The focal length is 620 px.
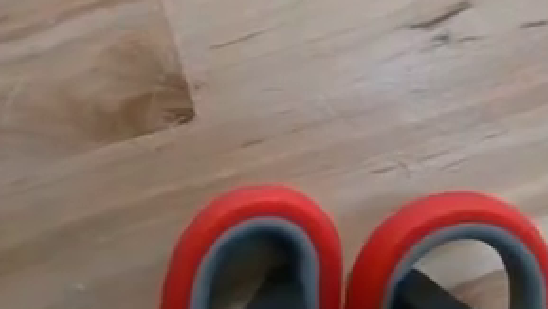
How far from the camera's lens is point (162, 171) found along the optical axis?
0.353 feet

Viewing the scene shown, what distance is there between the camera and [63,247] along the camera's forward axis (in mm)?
105

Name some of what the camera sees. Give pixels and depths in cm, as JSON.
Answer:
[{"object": "scissors", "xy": [353, 304], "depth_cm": 9.9}]

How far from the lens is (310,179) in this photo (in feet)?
0.367

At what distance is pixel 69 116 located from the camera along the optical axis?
105mm

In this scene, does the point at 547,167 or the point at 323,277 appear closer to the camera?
the point at 323,277

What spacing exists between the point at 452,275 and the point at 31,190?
0.252 ft

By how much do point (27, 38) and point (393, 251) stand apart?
0.069 meters

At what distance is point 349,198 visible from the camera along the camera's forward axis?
11.3 cm

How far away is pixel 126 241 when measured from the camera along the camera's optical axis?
0.350 feet

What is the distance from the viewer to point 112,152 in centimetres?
10.6

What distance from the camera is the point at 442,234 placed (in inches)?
3.97

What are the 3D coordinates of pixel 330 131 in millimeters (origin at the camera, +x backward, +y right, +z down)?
(-112, 11, -4)

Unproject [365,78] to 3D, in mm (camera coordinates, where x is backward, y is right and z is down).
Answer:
(-113, 17, -14)

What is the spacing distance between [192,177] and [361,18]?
42 mm

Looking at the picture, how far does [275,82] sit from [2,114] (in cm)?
4.6
